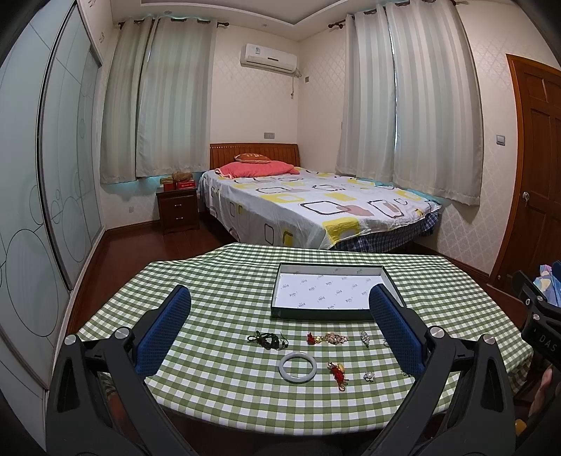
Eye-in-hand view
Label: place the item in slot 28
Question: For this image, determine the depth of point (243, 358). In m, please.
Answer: about 0.35 m

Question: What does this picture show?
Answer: A bedroom seen past a table with a green and white checked cloth, which holds a white board and several small objects, with gripper parts at the lower edges.

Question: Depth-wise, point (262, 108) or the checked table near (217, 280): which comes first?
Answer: the checked table near (217, 280)

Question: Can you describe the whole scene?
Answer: In the foreground, a table with a green and white checked cover holds a white rectangular board, a white ring-shaped item and several small, colourful pieces. Behind it is a bed with a patterned cover and a red pillow, beside a small dark cabinet. Tall pale curtains, a wall-mounted air conditioner, grey wardrobe doors and a brown wooden door surround the room.

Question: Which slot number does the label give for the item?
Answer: Slot 28

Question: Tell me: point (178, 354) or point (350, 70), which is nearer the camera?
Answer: point (178, 354)

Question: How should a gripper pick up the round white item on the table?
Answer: Gently, by its rim.

